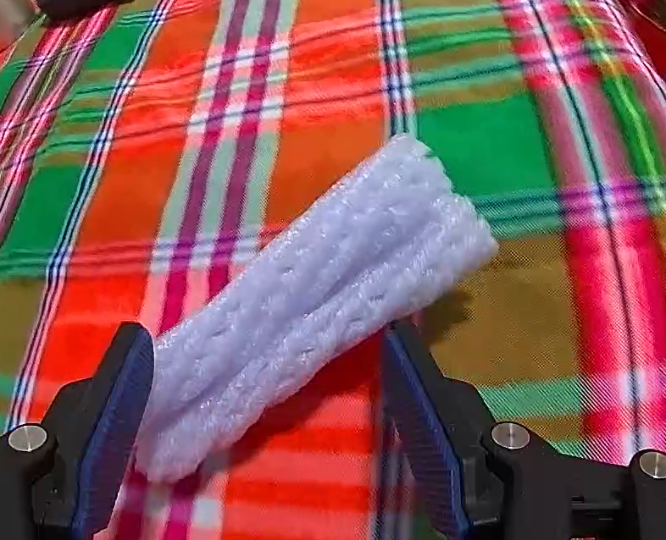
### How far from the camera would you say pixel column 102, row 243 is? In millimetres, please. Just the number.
195

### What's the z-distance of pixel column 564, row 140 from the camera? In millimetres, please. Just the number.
157

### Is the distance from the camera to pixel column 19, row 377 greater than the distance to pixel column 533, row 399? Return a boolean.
True

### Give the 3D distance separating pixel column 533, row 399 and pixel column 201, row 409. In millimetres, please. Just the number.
86

